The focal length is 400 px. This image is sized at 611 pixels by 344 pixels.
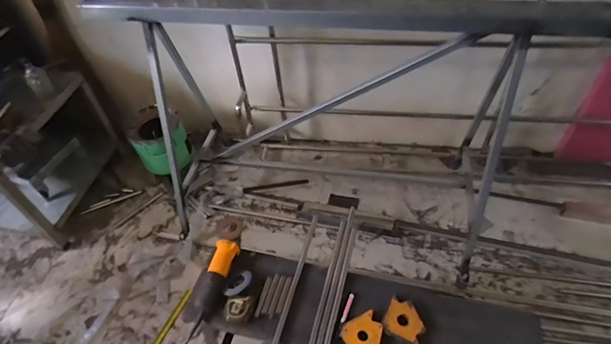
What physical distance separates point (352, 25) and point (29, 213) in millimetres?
1440

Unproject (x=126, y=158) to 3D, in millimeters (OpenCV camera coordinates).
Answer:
(-923, -67, 2043)

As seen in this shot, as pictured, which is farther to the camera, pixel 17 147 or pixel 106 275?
pixel 106 275

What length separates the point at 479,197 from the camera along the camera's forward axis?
70.39 inches

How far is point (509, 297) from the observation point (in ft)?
4.91

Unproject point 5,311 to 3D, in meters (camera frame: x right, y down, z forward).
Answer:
(-1.196, 0.554, 1.562)

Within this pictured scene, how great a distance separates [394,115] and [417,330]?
112.9 cm

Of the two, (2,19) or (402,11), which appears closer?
(402,11)

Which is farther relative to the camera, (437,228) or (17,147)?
(437,228)

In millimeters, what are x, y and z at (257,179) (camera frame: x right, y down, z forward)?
(-238, 36, 1963)

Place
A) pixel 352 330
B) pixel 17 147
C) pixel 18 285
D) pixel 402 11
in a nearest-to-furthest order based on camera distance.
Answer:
pixel 352 330 < pixel 402 11 < pixel 17 147 < pixel 18 285

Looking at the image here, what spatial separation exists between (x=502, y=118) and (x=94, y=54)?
183.1 cm

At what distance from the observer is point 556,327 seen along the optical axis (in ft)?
4.61

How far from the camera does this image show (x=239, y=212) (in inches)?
71.81

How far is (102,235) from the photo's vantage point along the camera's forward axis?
1.76 meters

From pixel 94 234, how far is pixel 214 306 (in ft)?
3.11

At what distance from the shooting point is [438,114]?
6.079ft

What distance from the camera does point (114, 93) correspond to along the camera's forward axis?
2.03 metres

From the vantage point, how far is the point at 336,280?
3.706ft

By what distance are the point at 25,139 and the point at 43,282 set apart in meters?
0.61

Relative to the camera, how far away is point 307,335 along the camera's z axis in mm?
1075

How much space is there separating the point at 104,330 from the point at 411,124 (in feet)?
5.27

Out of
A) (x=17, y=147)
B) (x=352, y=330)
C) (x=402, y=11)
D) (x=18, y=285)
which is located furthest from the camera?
(x=18, y=285)
